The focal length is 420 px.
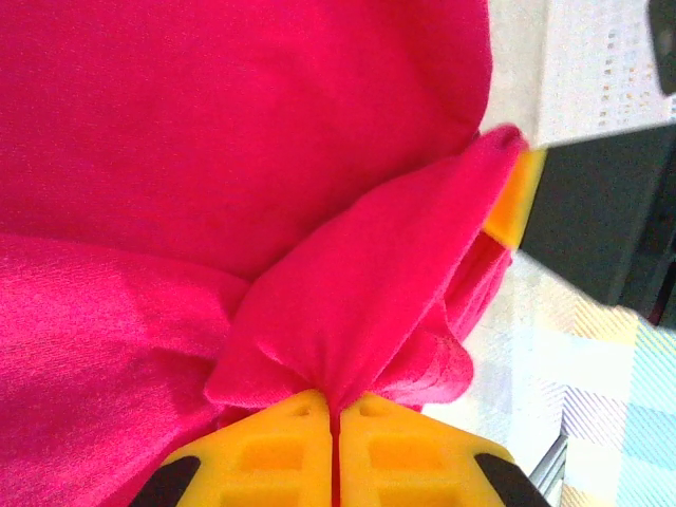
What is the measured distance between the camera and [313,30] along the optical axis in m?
0.154

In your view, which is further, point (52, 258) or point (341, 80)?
point (341, 80)

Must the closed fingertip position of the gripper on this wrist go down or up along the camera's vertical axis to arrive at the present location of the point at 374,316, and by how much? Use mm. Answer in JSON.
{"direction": "up", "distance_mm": 20}

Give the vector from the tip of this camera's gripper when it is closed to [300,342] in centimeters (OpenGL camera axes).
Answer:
(-0.9, 1.3, -1.4)

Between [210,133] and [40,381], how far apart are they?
0.280 feet

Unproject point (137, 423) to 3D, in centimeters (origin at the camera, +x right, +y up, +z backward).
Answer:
(-5.8, -5.0, -12.2)

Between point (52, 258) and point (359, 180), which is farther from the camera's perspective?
point (359, 180)

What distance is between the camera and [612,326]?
0.659 metres

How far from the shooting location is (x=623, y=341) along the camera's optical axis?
2.133 ft

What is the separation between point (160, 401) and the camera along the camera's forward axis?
126 millimetres

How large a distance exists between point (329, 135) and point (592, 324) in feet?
2.254

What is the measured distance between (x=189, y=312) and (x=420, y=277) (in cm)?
7.2

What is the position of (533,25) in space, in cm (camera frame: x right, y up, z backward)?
(18.3, 20.8, -37.2)

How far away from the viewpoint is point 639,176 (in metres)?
0.123

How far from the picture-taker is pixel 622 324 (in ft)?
2.135

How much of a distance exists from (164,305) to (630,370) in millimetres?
754

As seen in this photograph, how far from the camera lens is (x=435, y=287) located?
0.366ft

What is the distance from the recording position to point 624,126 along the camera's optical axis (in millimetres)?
534

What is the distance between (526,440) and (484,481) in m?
0.547

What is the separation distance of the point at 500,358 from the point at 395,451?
371 mm

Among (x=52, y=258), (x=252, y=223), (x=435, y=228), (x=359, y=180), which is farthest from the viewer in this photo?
(x=359, y=180)

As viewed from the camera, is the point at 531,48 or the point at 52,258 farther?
the point at 531,48

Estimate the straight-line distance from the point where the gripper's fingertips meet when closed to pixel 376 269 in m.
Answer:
0.042

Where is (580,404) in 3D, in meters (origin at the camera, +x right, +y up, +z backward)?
(0.420, -0.252, -0.693)

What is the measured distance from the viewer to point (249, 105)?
0.465 ft

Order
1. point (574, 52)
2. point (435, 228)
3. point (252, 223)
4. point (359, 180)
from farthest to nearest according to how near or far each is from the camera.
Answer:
point (574, 52) > point (359, 180) > point (252, 223) > point (435, 228)

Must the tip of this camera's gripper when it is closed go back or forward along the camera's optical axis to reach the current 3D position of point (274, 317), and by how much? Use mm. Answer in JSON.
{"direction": "forward", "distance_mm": 28}
